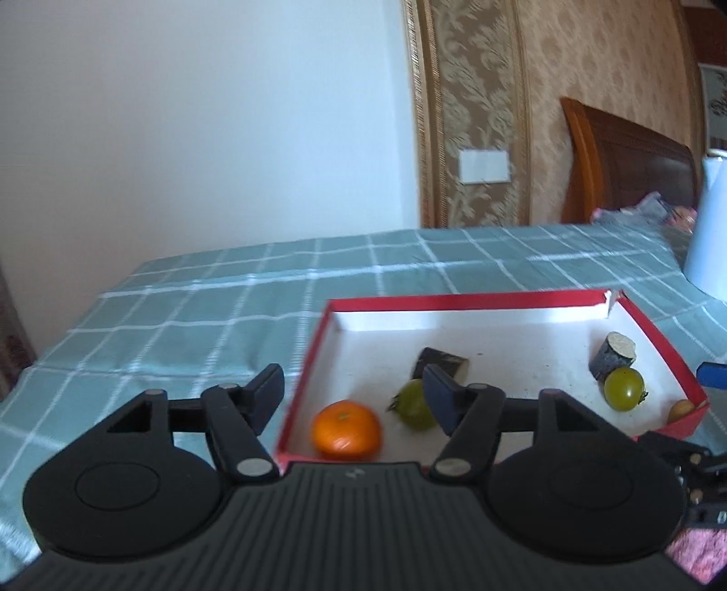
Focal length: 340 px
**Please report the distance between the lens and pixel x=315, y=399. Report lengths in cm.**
approximately 24.3 centimeters

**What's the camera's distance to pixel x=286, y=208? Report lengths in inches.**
approximately 31.7 inches

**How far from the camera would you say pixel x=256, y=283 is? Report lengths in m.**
approximately 0.462 meters

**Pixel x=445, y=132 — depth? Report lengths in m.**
approximately 0.759 meters

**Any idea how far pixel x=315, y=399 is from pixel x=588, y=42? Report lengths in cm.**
approximately 156.2 centimeters

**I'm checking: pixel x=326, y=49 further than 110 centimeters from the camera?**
no

